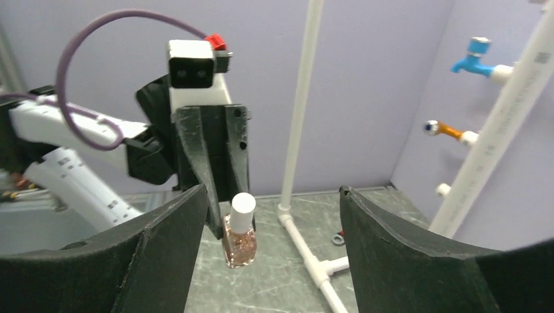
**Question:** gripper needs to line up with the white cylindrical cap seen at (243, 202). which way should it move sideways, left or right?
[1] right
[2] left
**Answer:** 2

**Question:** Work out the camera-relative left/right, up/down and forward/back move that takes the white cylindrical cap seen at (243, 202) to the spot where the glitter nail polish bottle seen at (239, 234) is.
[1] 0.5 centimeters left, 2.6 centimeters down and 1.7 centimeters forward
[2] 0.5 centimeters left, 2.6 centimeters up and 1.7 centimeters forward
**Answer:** 1

